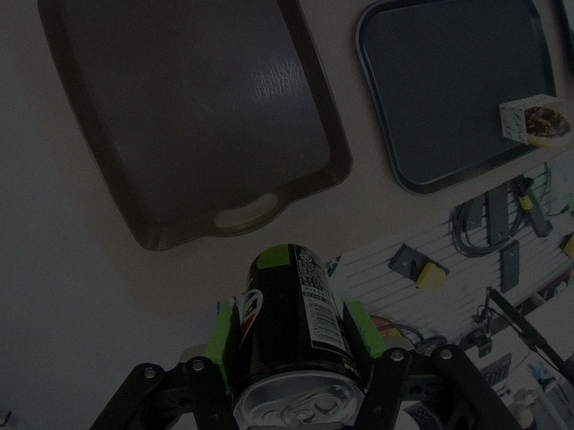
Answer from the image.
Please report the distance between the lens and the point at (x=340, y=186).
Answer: 41.2 centimeters
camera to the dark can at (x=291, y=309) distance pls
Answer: 12.9 centimeters
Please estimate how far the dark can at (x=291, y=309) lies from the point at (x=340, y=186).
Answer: 30.4 centimeters
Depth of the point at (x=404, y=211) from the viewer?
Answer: 44.2 centimeters
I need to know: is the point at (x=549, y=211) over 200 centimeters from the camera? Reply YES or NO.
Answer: NO
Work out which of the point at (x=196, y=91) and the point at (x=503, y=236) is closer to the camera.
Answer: the point at (x=196, y=91)
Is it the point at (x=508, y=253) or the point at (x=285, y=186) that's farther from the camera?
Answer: the point at (x=508, y=253)
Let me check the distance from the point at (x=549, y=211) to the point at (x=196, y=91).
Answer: 86.5 centimeters
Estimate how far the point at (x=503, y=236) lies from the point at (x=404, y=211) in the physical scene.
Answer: 41.7 centimeters
